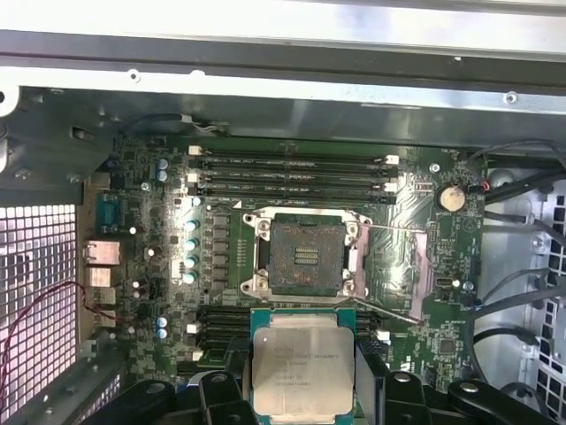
Flicking between left and right images of a stereo camera here, which would appear to jump less: the flat silvery square cpu or the dark square socket?
the dark square socket
If the two objects were slid sideways until they lined up along the camera's line of sight, which would block the other from view, the dark square socket or the flat silvery square cpu?
the flat silvery square cpu
